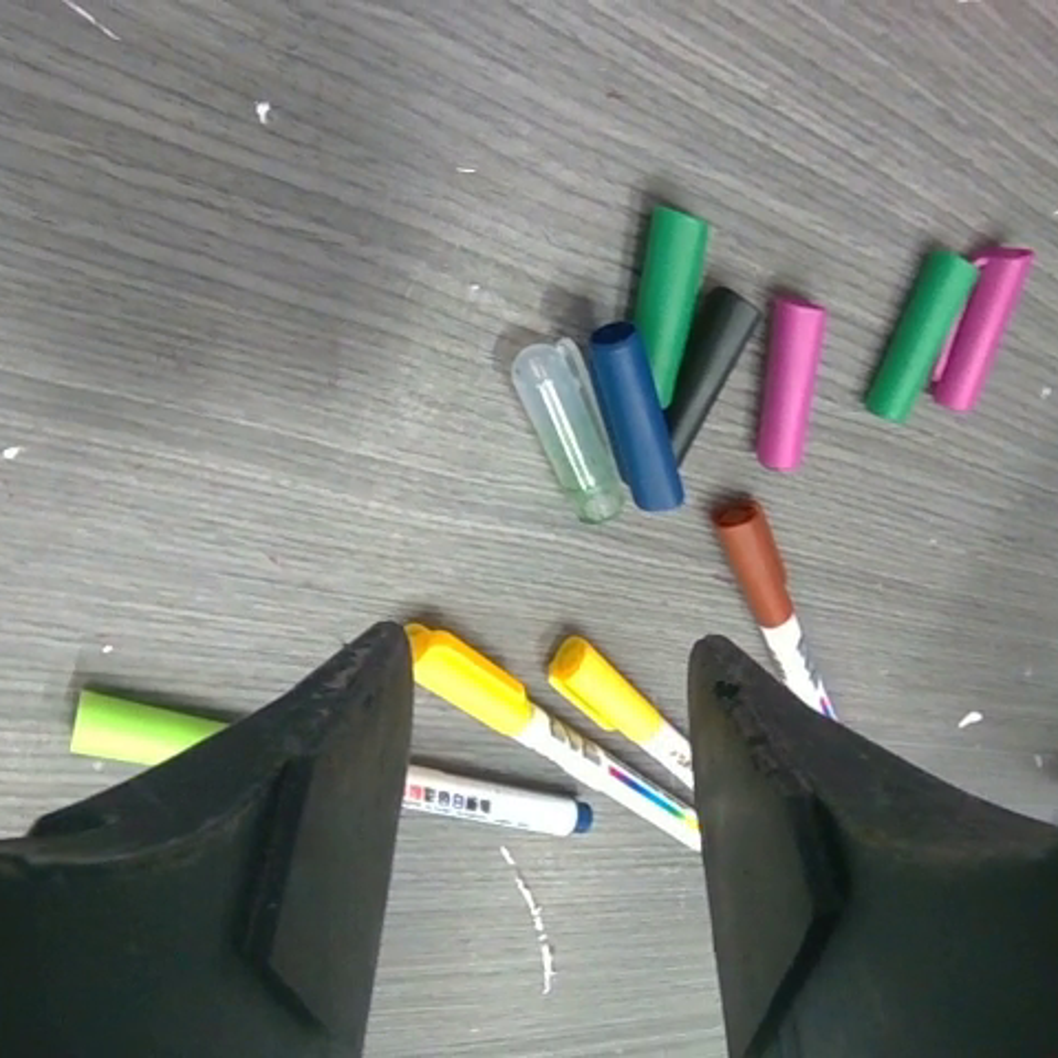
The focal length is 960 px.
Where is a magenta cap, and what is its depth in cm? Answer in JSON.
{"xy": [799, 320], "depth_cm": 21.0}
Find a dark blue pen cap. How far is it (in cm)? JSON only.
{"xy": [618, 351], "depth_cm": 18.5}
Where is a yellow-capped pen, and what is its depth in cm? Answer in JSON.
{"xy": [585, 677], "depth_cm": 23.6}
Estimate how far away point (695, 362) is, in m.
0.206
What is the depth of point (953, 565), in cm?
29.5
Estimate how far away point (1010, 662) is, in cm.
33.7
